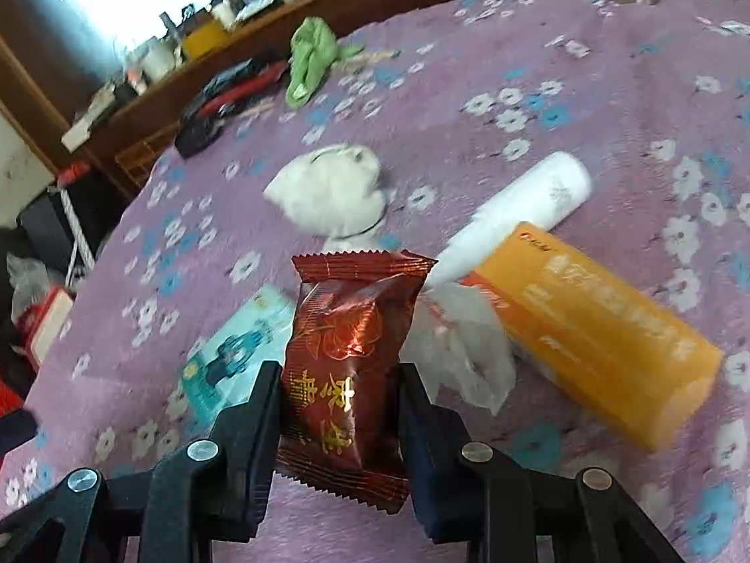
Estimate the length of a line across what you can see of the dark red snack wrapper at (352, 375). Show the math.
Physical size ≈ 3.2 cm
Edge pixels: (283, 368), (396, 381)
Size in the image = √((396 − 283)² + (381 − 368)²) = 114 px
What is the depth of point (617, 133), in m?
0.197
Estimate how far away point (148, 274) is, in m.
0.357
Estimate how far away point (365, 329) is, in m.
0.103
